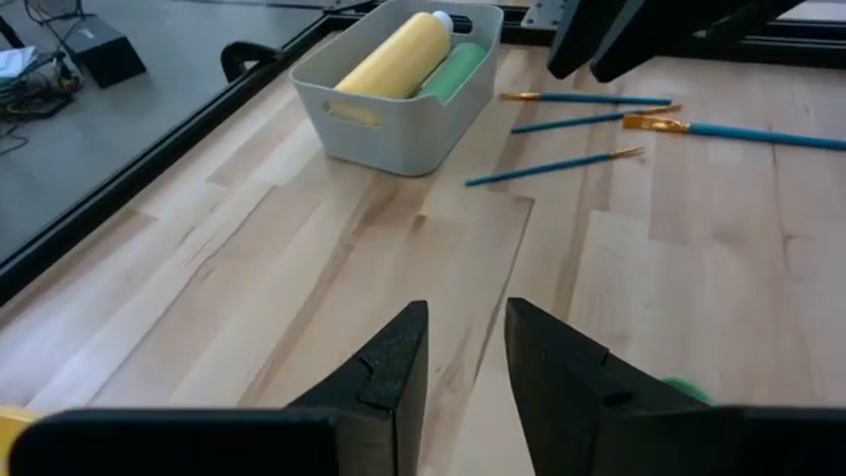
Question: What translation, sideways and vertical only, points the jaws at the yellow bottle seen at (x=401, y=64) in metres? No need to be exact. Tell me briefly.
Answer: Shift 0.03 m left and 0.07 m up.

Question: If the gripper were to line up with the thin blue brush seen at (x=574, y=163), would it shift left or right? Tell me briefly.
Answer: Going by the photo, right.

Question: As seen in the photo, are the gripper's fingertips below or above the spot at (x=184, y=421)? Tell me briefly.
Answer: In the photo, the gripper's fingertips are above the spot at (x=184, y=421).

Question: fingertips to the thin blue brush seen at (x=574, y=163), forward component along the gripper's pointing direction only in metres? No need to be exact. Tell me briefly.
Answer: 0.28 m along the approach axis.

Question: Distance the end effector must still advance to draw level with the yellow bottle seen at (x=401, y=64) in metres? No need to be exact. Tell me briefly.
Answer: 0.31 m more.

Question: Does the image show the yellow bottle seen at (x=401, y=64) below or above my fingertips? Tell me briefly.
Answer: The yellow bottle seen at (x=401, y=64) appears above the fingertips in the image.

